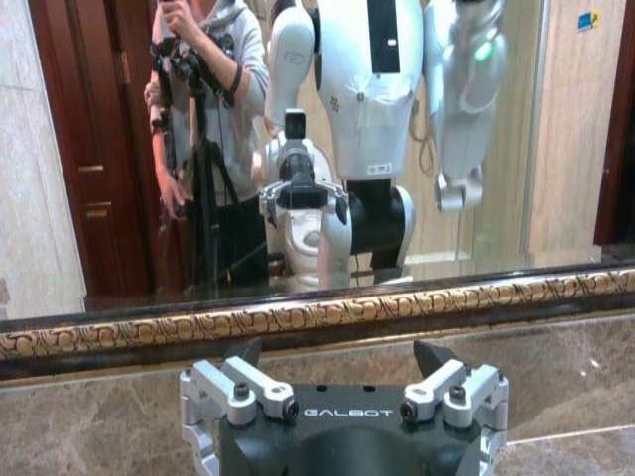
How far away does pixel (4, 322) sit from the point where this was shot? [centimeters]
Maybe 32.4 cm.
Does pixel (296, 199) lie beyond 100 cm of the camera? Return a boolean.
False
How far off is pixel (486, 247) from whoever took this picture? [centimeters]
Close to 243.1 cm.
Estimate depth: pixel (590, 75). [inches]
It's 64.3 in away.
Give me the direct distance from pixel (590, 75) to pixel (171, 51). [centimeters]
Approximately 197.9 cm.
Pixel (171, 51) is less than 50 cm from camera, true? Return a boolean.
False
